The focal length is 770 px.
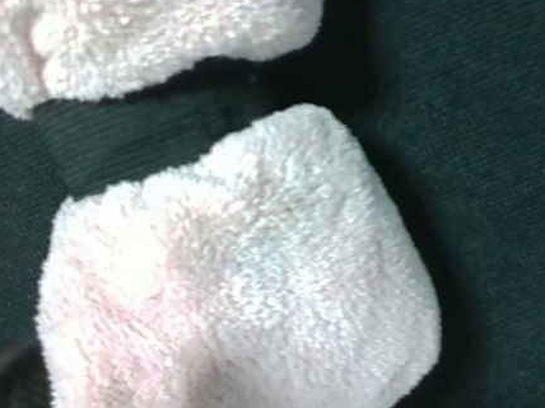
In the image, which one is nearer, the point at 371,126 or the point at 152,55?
the point at 152,55

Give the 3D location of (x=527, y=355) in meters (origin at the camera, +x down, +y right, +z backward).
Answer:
(0.049, 0.082, -0.246)

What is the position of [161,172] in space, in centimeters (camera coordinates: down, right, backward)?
(-0.7, -2.5, -17.7)

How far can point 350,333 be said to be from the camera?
17.5 cm

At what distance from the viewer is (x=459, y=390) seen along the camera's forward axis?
0.820ft

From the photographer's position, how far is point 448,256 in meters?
0.24

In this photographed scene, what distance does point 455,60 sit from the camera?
8.96 inches

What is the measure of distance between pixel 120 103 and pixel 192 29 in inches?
0.99

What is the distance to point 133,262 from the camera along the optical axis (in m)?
0.17

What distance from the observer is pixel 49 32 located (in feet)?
0.53

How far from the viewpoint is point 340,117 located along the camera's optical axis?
23.4 centimetres

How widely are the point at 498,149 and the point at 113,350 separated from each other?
0.13 metres

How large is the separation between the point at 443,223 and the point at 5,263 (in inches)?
5.46

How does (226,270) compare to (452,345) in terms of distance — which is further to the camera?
(452,345)

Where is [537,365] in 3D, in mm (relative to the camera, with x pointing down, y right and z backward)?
(52, 85, -246)

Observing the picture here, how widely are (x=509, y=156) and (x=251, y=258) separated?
103 millimetres

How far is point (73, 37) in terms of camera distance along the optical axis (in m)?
0.16

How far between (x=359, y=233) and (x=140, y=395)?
6.0cm

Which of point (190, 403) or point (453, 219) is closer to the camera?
point (190, 403)

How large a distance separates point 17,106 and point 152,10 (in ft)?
0.16

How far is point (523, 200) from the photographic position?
0.23 meters
